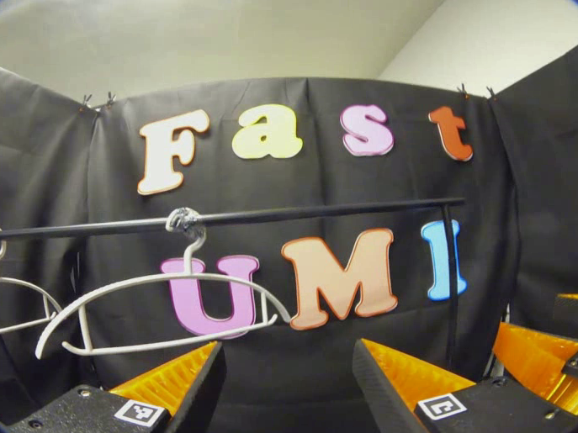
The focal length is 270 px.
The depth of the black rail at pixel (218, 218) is 31.6 cm.
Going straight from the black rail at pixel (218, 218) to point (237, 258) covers 45.4 cm.
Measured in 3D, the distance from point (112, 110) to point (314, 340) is 128.1 cm.
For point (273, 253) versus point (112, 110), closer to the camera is point (273, 253).
